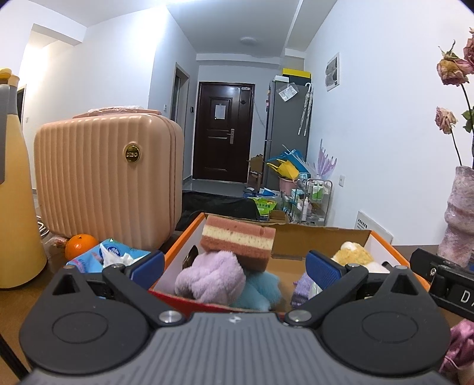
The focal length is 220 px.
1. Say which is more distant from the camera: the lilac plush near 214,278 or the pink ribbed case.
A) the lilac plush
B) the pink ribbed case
B
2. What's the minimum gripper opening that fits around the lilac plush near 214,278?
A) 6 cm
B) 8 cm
A
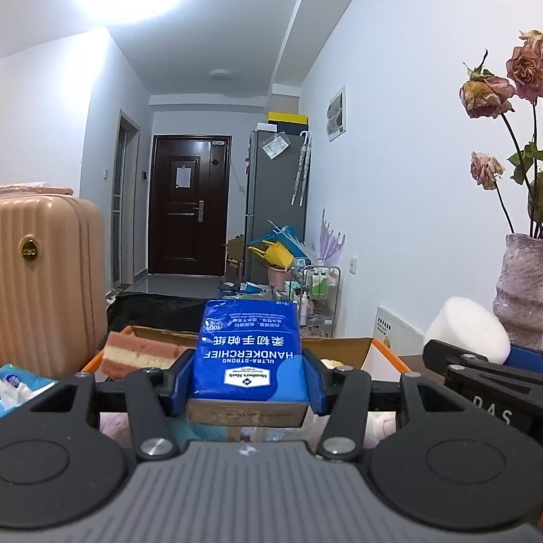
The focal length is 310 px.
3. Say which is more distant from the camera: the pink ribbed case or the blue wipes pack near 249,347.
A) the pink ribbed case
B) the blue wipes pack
A
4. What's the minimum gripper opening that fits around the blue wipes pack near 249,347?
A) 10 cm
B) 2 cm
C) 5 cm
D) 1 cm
C
